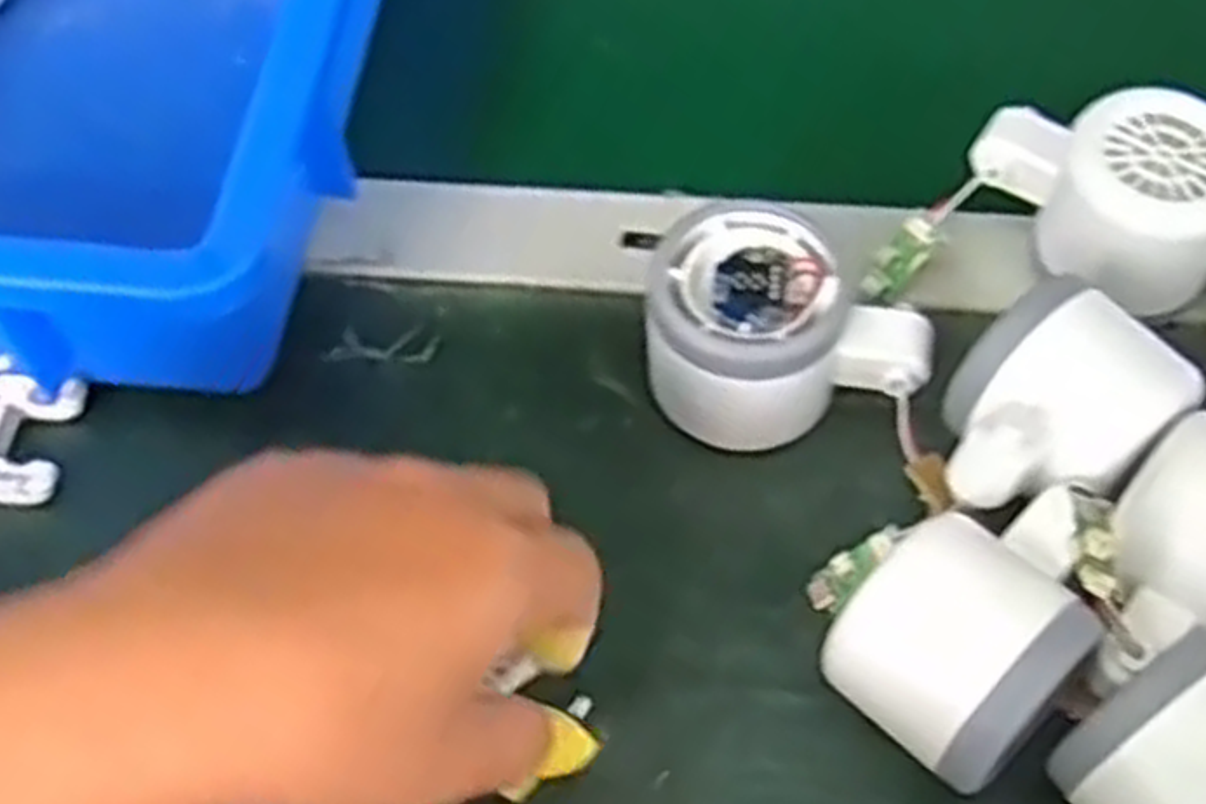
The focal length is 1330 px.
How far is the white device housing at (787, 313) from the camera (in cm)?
40.4
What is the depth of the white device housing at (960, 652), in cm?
35.5
